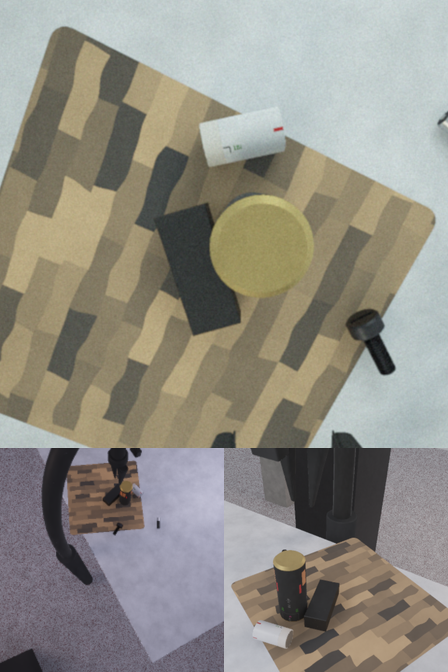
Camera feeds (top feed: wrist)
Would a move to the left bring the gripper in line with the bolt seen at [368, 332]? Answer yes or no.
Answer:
no
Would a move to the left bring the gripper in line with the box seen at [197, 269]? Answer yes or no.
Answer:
yes
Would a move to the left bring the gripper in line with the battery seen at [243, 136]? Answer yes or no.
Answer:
yes
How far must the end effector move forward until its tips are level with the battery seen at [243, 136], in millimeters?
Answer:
179 mm
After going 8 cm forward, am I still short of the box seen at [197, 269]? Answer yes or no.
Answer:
yes
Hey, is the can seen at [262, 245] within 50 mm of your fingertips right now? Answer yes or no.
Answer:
no
